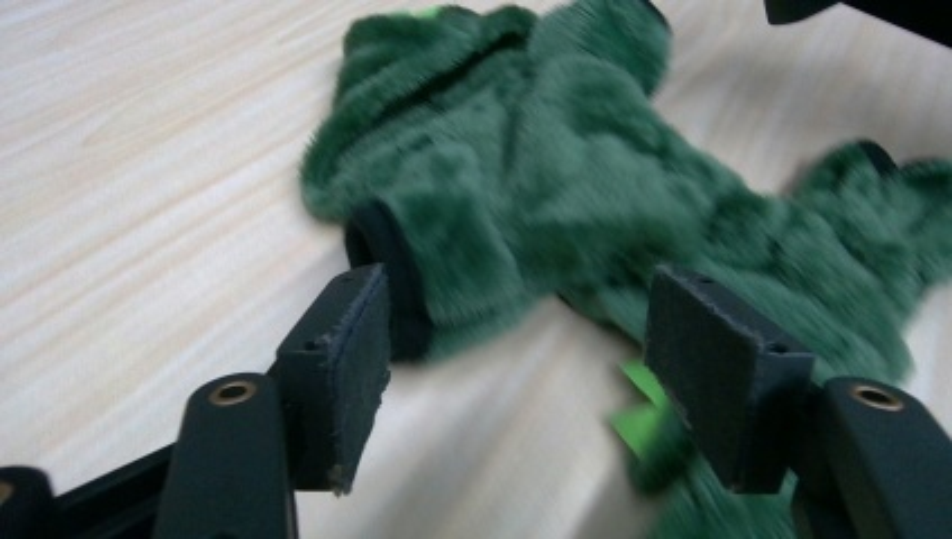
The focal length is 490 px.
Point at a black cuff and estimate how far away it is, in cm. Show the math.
Pixel: (376, 241)
Opposite edges: (358, 207), (423, 353)
Size in the image = sqrt((423 - 358)^2 + (353 - 207)^2) = 160 px
Real size ≈ 4.8 cm
Distance = focal length * real size / size in the image = 490 * 4.8 / 160 = 14.7 cm
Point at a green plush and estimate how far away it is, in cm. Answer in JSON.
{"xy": [510, 180], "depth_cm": 16.0}
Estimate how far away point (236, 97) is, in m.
0.22
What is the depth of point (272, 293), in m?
0.17
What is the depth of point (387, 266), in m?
0.14
